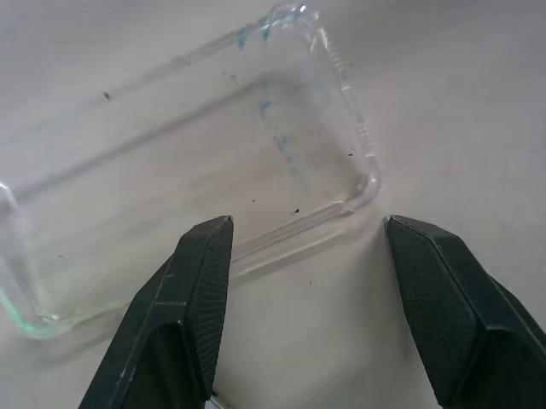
farther from camera (point [196, 377] vs point [321, 295]): point [321, 295]
farther from camera (the case at [196, 162] vs point [467, 393]): case at [196, 162]
farther from camera (point [35, 242] vs point [545, 272]): point [35, 242]
